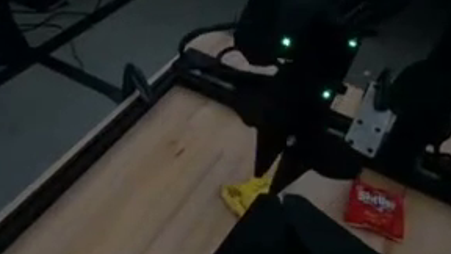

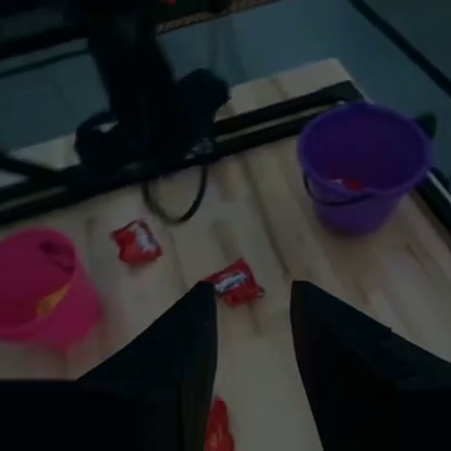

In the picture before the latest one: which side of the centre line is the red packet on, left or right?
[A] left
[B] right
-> B
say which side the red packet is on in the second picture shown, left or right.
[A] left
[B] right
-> A
